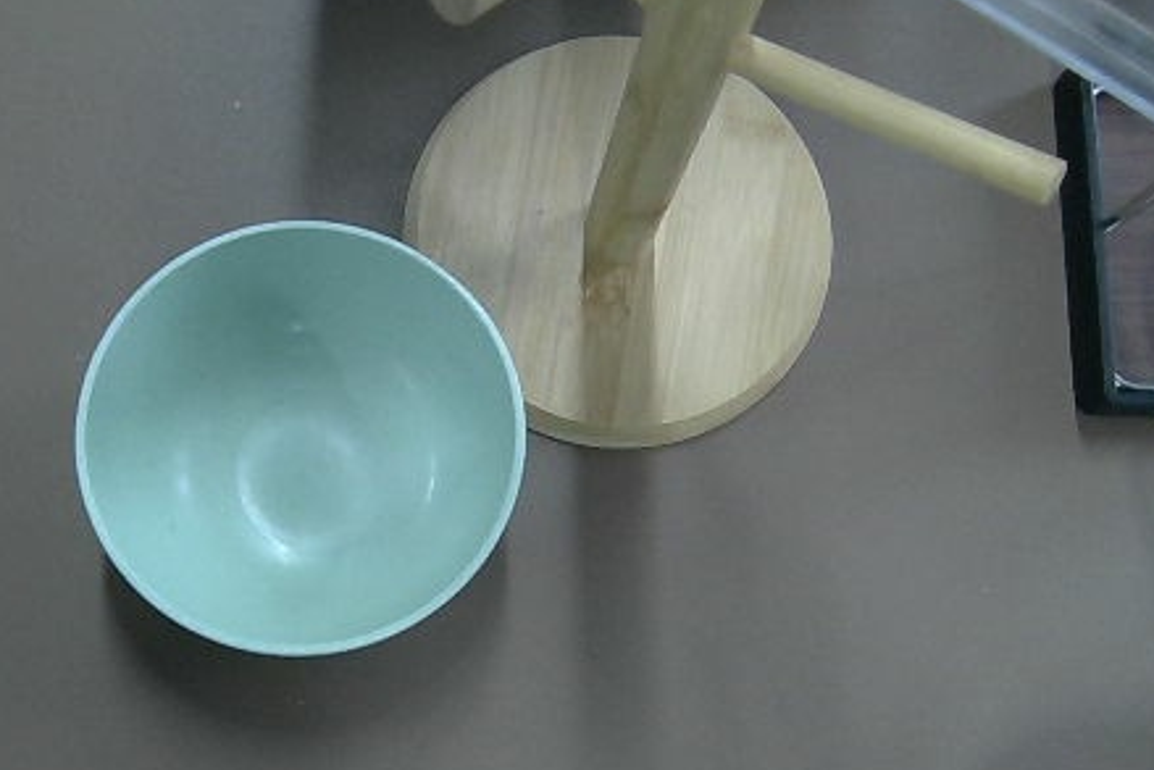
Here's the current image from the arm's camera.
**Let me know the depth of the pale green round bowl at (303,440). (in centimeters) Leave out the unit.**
41.6

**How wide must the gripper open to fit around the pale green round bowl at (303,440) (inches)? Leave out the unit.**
5.4

